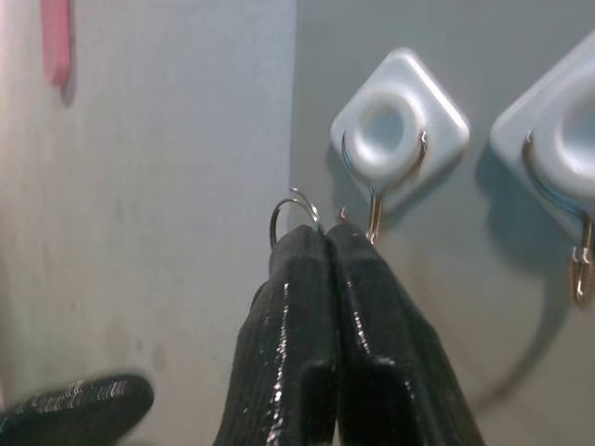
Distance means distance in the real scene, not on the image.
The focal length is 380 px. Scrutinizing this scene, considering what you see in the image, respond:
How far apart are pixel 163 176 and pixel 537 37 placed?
9.13 inches

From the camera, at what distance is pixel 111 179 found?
0.344m

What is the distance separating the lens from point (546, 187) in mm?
94

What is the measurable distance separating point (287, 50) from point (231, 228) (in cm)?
9.6

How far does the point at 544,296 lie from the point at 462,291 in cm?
2.2

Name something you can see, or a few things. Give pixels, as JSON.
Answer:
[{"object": "thin wire key ring", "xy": [291, 212]}]

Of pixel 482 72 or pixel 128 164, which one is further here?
pixel 128 164

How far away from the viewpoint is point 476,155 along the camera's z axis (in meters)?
0.110

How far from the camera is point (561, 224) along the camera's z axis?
95mm

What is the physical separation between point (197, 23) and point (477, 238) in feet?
0.646

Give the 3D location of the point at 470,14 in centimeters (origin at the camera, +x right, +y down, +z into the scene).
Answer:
(5.0, -6.0, 10.9)

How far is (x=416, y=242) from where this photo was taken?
0.418 feet

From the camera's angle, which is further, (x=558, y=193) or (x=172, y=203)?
(x=172, y=203)

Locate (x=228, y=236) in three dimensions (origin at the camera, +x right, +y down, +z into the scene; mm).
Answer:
(-39, 10, 213)

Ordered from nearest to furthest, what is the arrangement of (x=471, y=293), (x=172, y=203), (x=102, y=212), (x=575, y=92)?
(x=575, y=92) → (x=471, y=293) → (x=172, y=203) → (x=102, y=212)

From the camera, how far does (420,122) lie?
117mm

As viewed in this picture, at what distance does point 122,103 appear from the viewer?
313 mm

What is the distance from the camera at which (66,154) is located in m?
0.450
